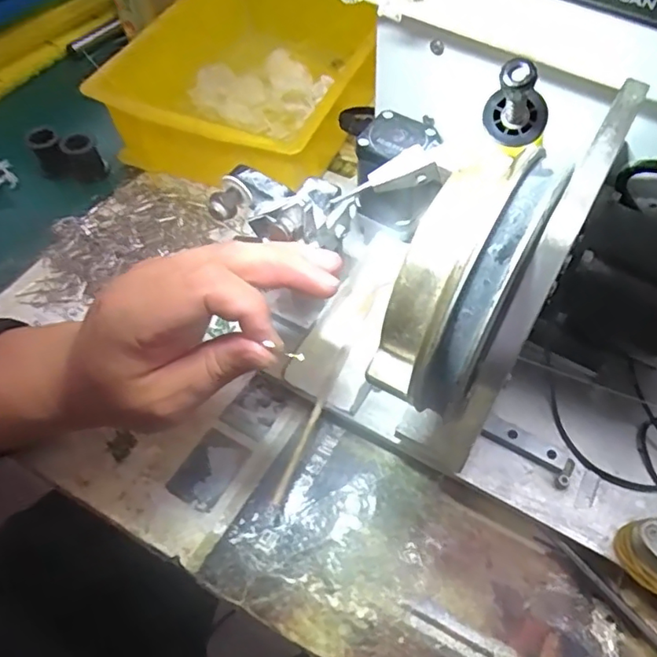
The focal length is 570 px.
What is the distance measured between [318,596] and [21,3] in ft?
1.770

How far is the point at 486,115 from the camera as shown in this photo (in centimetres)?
24.0

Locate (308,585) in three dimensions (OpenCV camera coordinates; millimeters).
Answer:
(-10, 142, 320)

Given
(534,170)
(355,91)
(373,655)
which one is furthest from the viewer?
(355,91)

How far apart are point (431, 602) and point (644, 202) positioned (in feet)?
0.854

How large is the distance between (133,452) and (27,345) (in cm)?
9.1

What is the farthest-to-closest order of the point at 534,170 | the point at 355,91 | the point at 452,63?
the point at 355,91
the point at 452,63
the point at 534,170

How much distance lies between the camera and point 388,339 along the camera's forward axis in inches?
9.05

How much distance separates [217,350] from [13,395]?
111 mm

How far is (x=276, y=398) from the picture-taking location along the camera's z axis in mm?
382

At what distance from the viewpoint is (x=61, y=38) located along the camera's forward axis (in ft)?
1.884

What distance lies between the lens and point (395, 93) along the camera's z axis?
364mm

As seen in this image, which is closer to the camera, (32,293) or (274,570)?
(274,570)

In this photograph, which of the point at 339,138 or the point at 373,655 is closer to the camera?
the point at 373,655

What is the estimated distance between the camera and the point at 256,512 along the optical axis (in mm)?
344

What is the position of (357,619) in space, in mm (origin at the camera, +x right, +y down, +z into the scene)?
(16, 156, 308)

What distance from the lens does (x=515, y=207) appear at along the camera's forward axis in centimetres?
19.4

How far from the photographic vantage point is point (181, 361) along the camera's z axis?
0.273 m

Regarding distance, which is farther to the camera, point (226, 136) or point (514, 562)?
point (226, 136)

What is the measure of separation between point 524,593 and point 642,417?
0.130m

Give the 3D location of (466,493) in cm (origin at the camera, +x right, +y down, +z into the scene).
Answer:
(8.4, 10.0, 34.1)

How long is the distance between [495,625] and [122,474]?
0.233 m

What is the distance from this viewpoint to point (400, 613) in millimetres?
309
